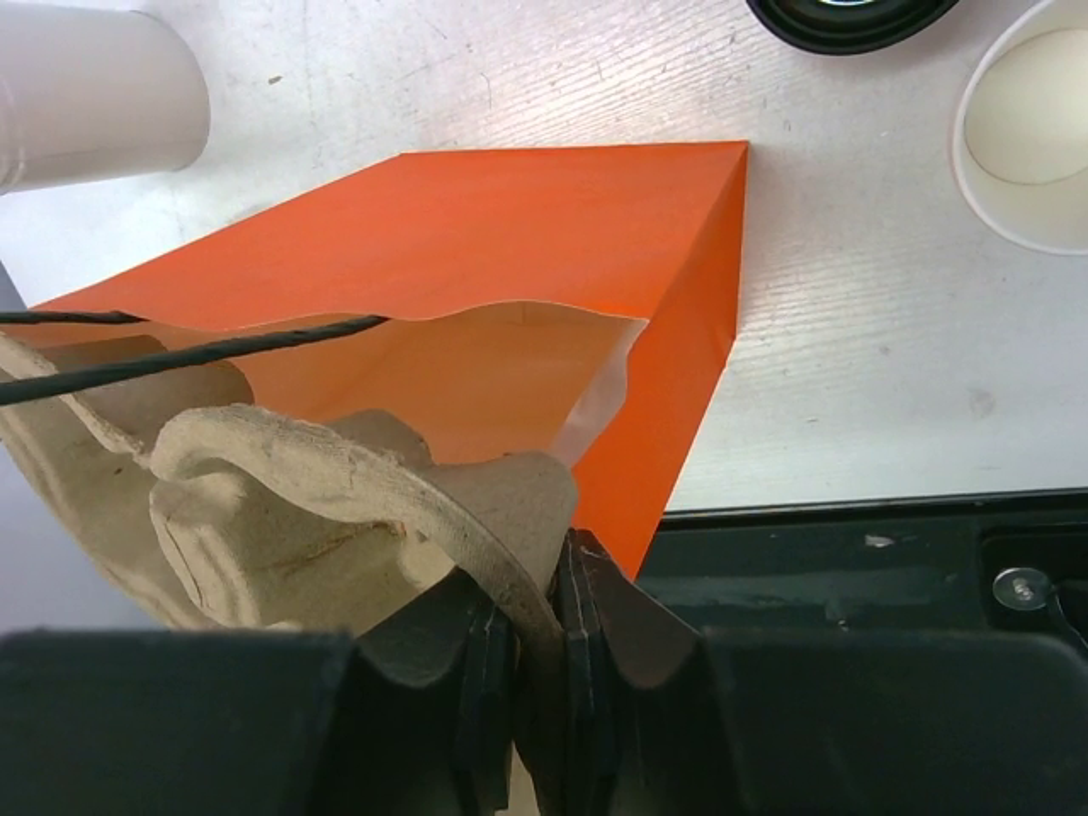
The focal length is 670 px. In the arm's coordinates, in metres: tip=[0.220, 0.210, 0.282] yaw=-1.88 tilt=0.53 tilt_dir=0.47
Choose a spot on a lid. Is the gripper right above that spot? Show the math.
Lid: at (821, 26)
Going straight down, the gripper lands at: (720, 220)
Gap right in the image ≈ 0.038 m
Gap up in the image ≈ 0.093 m
Image right, in the arm's axes = (cos(yaw), sin(yaw)) = (cos(-1.88), sin(-1.88)) = (-0.304, -0.953)
Image up, in the arm's axes = (-sin(yaw), cos(yaw)) = (0.953, -0.304)
Move = gap right * image right + gap up * image up = 0.038 * (-0.304, -0.953) + 0.093 * (0.953, -0.304) = (0.077, -0.064) m
Goal = tip + move = (0.220, 0.210) + (0.077, -0.064) = (0.297, 0.146) m
Distance to move = sqrt(0.077^2 + (-0.064)^2) = 0.100 m
Lined up (within 0.02 m)? 0.100 >= 0.02, so no
